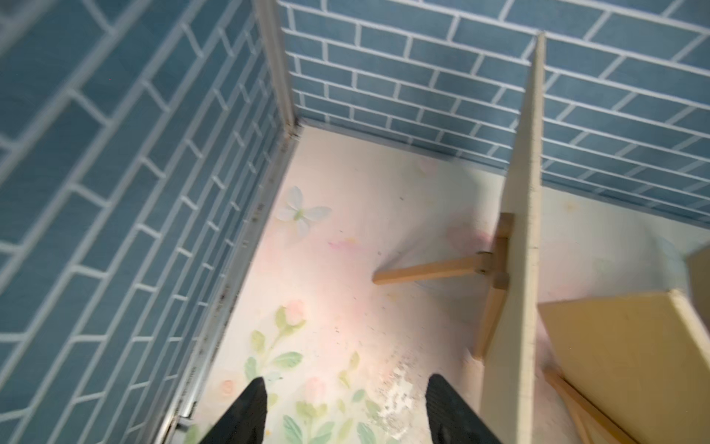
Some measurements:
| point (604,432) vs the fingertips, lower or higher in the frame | lower |
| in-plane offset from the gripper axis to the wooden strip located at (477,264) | right: 0.164 meters and down: 0.081 meters |
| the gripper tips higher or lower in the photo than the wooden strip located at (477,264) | lower |
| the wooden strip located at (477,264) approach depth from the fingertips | 0.203 meters |
